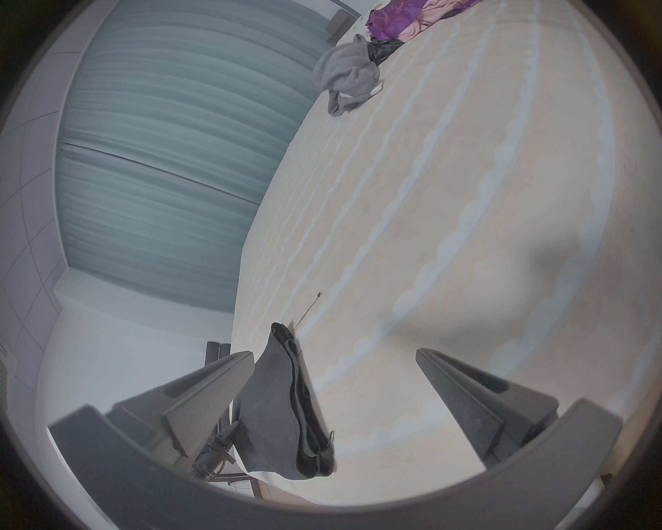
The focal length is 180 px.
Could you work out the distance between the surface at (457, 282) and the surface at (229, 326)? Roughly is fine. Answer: about 2625 millimeters
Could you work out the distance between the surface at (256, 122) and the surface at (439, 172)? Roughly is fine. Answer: about 1533 millimeters
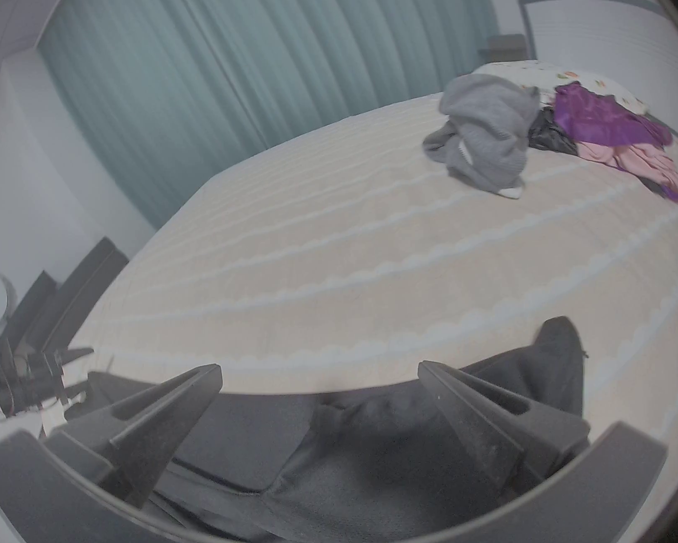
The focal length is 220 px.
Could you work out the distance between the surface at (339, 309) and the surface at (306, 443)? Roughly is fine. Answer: about 112 millimeters
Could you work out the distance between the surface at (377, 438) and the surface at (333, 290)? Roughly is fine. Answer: about 134 millimeters
